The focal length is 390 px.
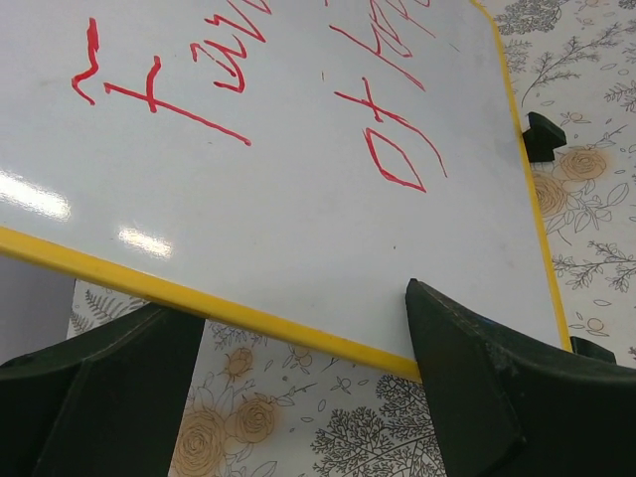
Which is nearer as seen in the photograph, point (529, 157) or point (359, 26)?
point (359, 26)

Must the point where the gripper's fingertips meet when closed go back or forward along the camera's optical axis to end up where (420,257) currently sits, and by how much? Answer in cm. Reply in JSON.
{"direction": "forward", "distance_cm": 1.9}

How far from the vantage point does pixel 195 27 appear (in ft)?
0.520

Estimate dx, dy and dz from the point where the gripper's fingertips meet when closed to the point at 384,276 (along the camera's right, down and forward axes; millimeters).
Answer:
(30, -4, 3)

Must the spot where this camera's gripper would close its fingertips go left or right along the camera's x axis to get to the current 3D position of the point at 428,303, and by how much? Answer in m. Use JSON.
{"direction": "right", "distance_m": 0.039}

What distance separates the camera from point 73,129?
0.114 m

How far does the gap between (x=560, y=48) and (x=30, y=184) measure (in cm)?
38.6

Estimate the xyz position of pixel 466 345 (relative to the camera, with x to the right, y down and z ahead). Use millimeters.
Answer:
(37, 25, 93)

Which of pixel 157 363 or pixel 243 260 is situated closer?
pixel 157 363

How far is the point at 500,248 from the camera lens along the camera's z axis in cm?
20.5

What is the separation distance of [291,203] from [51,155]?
0.076m

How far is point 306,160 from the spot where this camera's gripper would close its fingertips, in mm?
52

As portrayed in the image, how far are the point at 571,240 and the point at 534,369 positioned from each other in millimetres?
221

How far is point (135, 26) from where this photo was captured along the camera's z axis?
0.143 metres

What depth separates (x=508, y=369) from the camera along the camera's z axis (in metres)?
0.074

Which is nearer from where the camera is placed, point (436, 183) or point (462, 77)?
point (436, 183)

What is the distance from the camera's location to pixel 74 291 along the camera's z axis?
36.1 centimetres

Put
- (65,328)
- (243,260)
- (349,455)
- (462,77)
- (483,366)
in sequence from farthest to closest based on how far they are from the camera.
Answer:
1. (65,328)
2. (462,77)
3. (349,455)
4. (243,260)
5. (483,366)

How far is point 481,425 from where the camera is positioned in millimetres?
86

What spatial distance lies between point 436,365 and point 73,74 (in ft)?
0.472

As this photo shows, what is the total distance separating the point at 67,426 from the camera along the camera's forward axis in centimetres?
6.5

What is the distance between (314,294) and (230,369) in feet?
0.535

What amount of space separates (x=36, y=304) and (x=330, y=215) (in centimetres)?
31.9

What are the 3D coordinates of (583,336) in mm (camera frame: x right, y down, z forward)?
(155, 53, 218)

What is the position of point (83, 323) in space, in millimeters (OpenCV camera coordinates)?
(-188, 68, 322)

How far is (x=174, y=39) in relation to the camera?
0.492 ft

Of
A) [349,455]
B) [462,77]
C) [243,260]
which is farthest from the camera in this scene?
[462,77]
